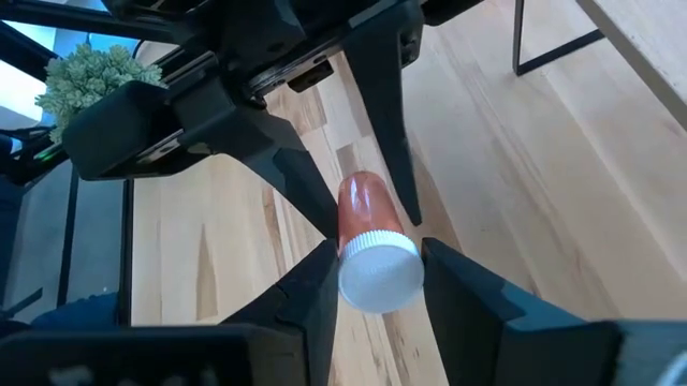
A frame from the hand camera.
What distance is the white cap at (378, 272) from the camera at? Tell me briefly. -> Along the camera's viewing axis, the white cap at (378, 272) is 9.9 centimeters out.
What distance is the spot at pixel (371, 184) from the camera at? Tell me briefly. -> Along the camera's viewing axis, the spot at pixel (371, 184) is 14.0 centimeters out.
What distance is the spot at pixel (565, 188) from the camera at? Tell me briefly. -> Along the camera's viewing axis, the spot at pixel (565, 188) is 29.0 centimeters out.
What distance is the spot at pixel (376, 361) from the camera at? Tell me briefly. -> Along the camera's viewing axis, the spot at pixel (376, 361) is 30.2 centimeters out.
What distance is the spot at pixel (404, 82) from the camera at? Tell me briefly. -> Along the camera's viewing axis, the spot at pixel (404, 82) is 38.7 centimeters out.
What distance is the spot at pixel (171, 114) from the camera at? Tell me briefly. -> Along the camera's viewing axis, the spot at pixel (171, 114) is 13.5 centimeters out.
